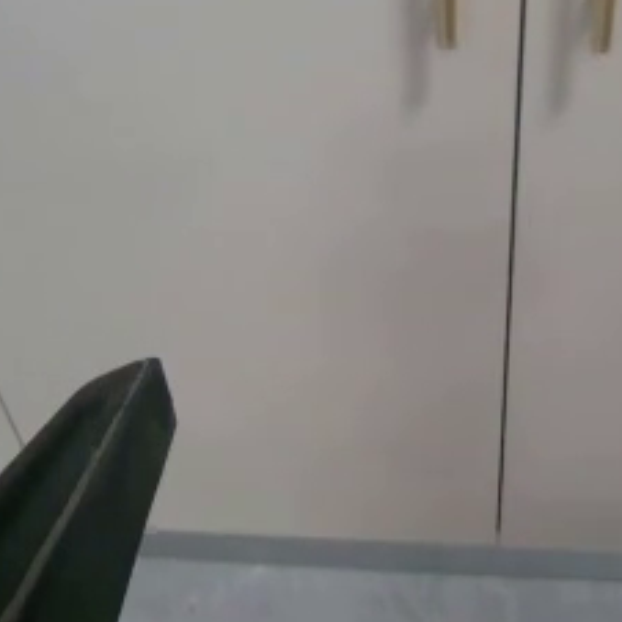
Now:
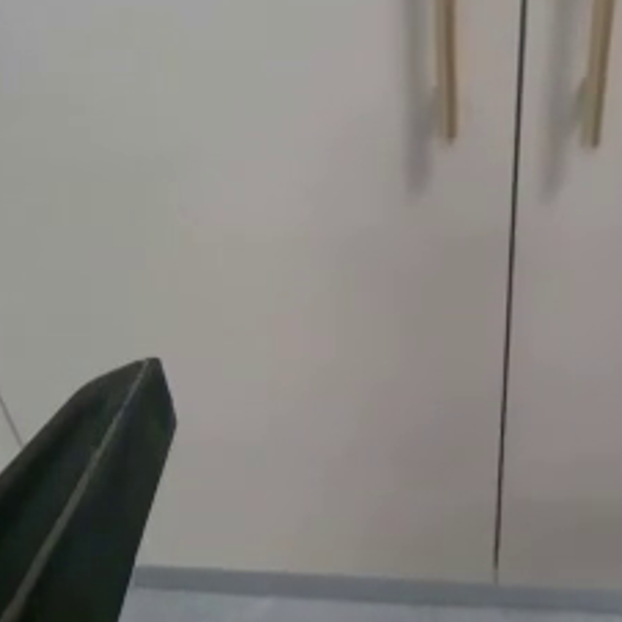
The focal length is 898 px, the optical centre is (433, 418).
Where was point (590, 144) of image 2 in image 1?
[601, 52]
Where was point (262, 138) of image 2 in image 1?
[249, 49]
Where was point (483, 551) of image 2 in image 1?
[485, 517]
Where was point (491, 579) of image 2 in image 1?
[493, 541]
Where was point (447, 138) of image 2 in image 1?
[447, 45]
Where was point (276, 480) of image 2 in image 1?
[268, 434]
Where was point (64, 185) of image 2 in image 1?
[37, 104]
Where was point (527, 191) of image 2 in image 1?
[533, 107]
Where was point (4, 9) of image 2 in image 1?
out of view
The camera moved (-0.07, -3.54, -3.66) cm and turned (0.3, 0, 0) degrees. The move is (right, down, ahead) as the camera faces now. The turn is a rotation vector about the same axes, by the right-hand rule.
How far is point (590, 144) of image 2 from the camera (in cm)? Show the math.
In image 1: (601, 52)
Lens distortion: small
Corrected for the turn = (601, 52) rotated by (-0.3, 0, 0) degrees = (601, 57)
Parallax in y = 57 - 144 = -87 px
Pixels from centre = 57 - 418 = -361 px
Depth = (focal length × move down - pixels from centre × move ahead) / parallax = (898 × (-3.54) - (-361) × (-3.66)) / (-87) = (-3178.92 - 1321.26) / (-87) = -4500.18 / (-87) = 51.7 cm
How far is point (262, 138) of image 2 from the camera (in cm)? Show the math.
In image 1: (249, 49)
Lens distortion: small
Corrected for the turn = (249, 49) rotated by (-0.3, 0, 0) degrees = (249, 54)
Parallax in y = 54 - 138 = -84 px
Pixels from centre = 54 - 418 = -364 px
Depth = (focal length × move down - pixels from centre × move ahead) / parallax = (898 × (-3.54) - (-364) × (-3.66)) / (-84) = (-3178.92 - 1332.24) / (-84) = -4511.16 / (-84) = 53.7 cm
